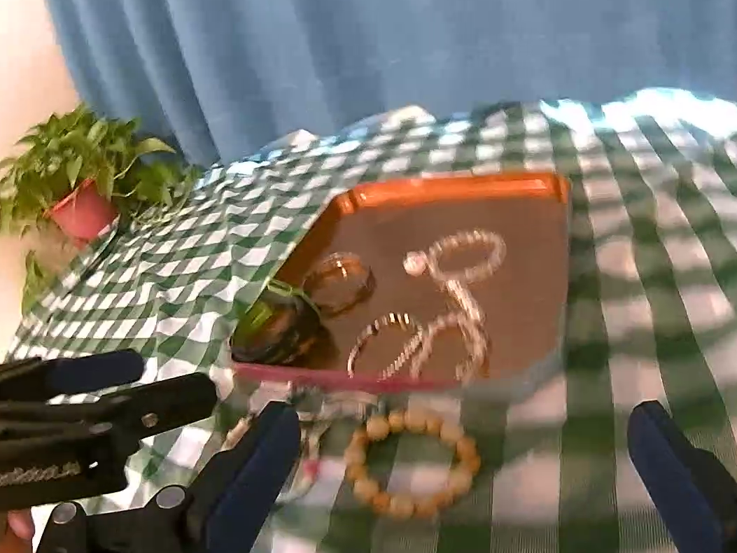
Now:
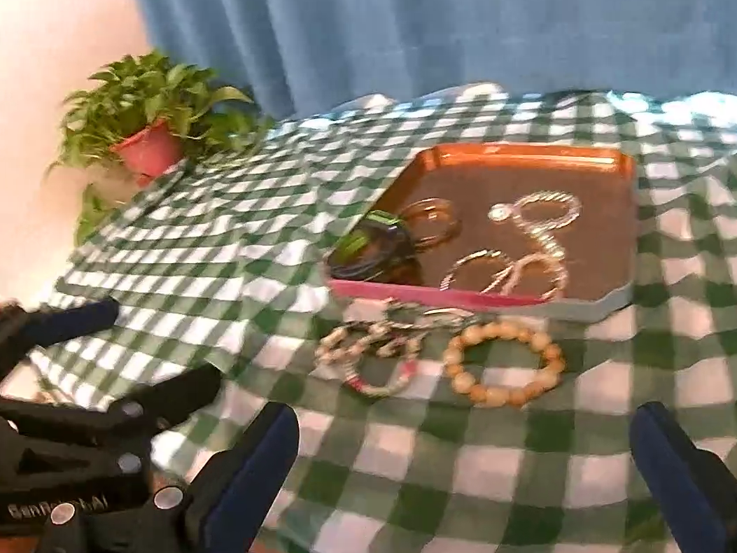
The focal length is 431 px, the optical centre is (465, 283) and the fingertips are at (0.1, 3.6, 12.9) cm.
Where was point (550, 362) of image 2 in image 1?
[462, 460]
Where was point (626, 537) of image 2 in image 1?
out of view
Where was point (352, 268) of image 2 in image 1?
[253, 349]
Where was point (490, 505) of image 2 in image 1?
out of view
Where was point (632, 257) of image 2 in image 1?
[564, 310]
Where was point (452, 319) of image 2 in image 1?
[355, 408]
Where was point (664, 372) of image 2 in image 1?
[603, 459]
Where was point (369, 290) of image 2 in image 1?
[270, 374]
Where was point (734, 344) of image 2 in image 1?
[690, 410]
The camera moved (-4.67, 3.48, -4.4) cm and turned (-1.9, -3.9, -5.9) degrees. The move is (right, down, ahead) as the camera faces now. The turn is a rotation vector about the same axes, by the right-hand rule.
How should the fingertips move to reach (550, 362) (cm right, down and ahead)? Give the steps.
Same point in image 1: (462, 460)
Lens distortion: too large to triangulate
Depth ≈ 25.1 cm
Right of the camera ≈ 5.1 cm
Down from the camera ≈ 4.7 cm
From the fingertips = (right, down, depth) - fingertips = (5.1, 4.7, 25.1) - (0.1, 3.6, 12.9) = (5.0, 1.1, 12.2) cm
Between the fingers? no
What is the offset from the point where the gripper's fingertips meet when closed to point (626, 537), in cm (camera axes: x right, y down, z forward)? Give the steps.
Same point in image 1: out of view, so can't triangulate
Depth ≈ 15.9 cm
Right of the camera ≈ 7.3 cm
Down from the camera ≈ 11.4 cm
From the fingertips = (right, down, depth) - fingertips = (7.3, 11.4, 15.9) - (0.1, 3.6, 12.9) = (7.2, 7.8, 3.0) cm
Between the fingers? no
